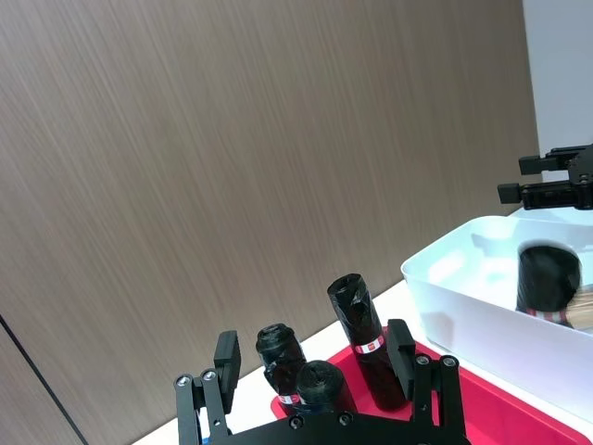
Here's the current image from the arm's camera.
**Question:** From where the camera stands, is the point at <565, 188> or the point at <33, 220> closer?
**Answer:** The point at <565, 188>

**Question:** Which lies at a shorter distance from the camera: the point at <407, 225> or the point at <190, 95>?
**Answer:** The point at <190, 95>

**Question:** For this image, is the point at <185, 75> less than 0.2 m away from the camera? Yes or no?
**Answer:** No

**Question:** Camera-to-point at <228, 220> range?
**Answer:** 0.531 m

